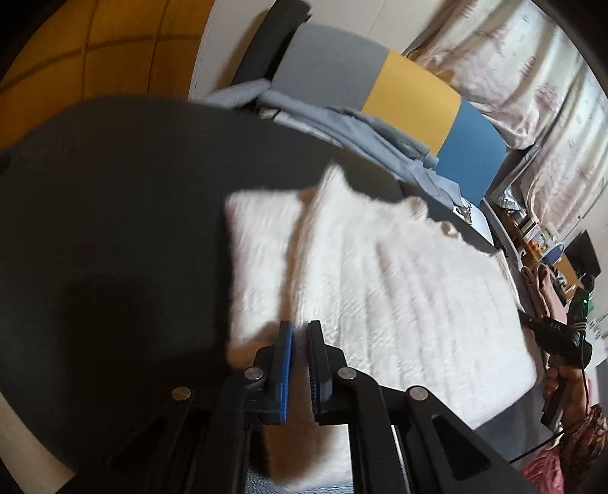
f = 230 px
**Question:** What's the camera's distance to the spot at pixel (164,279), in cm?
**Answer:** 15.3

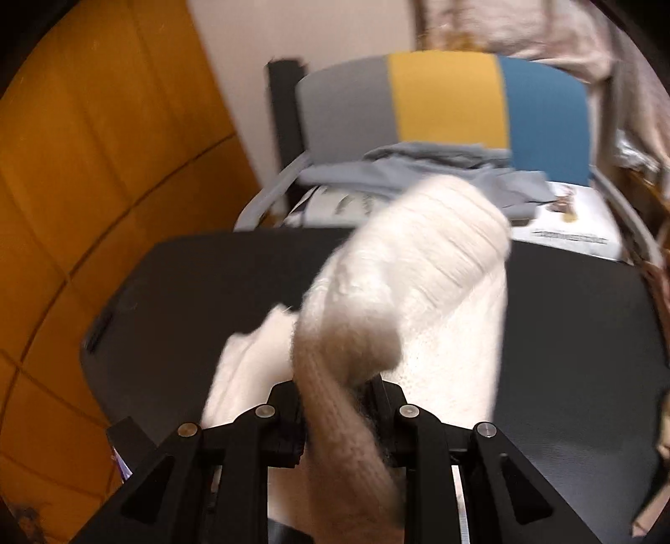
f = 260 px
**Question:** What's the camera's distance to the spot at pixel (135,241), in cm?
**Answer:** 77.5

